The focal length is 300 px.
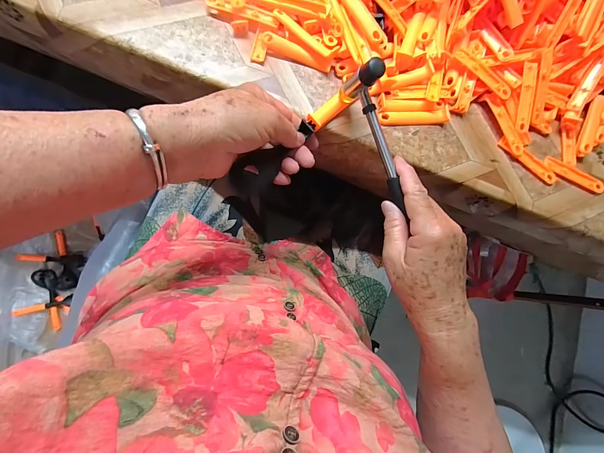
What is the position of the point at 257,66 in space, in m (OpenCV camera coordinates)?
(-0.046, -0.168, 0.313)

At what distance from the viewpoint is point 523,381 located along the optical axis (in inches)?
46.06

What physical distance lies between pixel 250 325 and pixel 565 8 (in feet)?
1.49

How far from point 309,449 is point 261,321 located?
0.280 feet

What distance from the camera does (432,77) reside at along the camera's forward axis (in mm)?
328

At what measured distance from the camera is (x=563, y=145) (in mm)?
356

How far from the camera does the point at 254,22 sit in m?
0.31

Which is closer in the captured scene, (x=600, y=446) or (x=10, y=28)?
(x=10, y=28)

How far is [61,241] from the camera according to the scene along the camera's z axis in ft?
2.88

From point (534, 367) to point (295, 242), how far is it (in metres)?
1.28

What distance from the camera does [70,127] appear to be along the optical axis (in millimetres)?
176

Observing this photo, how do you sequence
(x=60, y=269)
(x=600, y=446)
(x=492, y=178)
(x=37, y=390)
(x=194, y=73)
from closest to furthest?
(x=37, y=390), (x=194, y=73), (x=492, y=178), (x=60, y=269), (x=600, y=446)

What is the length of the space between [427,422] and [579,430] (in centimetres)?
129.8

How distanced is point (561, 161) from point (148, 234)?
1.748 ft

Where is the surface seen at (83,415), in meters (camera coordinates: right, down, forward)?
(-0.105, 0.091, 0.144)

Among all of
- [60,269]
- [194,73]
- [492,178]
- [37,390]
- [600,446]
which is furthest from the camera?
[600,446]

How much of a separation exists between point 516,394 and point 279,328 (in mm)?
1423

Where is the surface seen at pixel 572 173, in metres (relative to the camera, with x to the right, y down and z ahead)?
(0.318, -0.062, 0.350)

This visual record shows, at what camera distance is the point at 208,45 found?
1.008ft

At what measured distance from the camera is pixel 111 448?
0.474 ft

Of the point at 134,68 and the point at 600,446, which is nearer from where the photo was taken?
the point at 134,68

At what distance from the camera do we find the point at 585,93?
345mm
